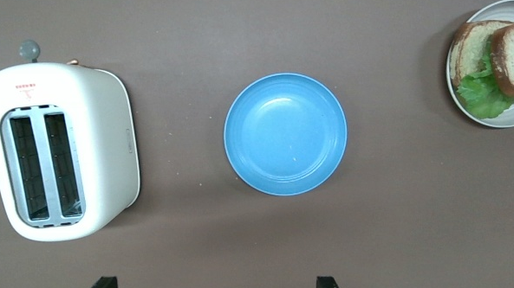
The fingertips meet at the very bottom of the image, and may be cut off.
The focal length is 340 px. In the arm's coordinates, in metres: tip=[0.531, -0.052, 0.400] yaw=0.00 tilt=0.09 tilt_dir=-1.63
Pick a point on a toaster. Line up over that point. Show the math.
Toaster: at (60, 127)
Spot straight below the gripper: (234, 150)
Gap right in the picture ≈ -0.215 m
Gap up in the picture ≈ 0.055 m
Picture right, in the arm's axes = (cos(yaw), sin(yaw)) = (cos(0.00), sin(0.00)) = (1.000, 0.000)
Picture up, in the arm's axes = (-sin(yaw), cos(yaw)) = (0.000, 1.000)
Move = gap right × picture right + gap up × picture up = -0.215 × (1.000, 0.000) + 0.055 × (0.000, 1.000) = (-0.215, 0.055) m
Goal = tip + move = (0.531, -0.052) + (-0.215, 0.055) = (0.316, 0.003) m
Distance to move = √((-0.215)² + 0.055²) = 0.222 m
Lined up before the move (within 0.02 m)? 0.222 ≥ 0.02, so no
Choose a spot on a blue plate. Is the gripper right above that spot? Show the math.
Blue plate: at (285, 124)
Spot straight below the gripper: (234, 150)
Gap right in the picture ≈ 0.085 m
Gap up in the picture ≈ 0.040 m
Picture right, in the arm's axes = (cos(yaw), sin(yaw)) = (cos(0.00), sin(0.00)) = (1.000, 0.000)
Picture up, in the arm's axes = (-sin(yaw), cos(yaw)) = (0.000, 1.000)
Move = gap right × picture right + gap up × picture up = 0.085 × (1.000, 0.000) + 0.040 × (0.000, 1.000) = (0.085, 0.040) m
Goal = tip + move = (0.531, -0.052) + (0.085, 0.040) = (0.616, -0.012) m
Distance to move = √(0.085² + 0.040²) = 0.094 m
Lined up (within 0.02 m)? 0.094 ≥ 0.02, so no
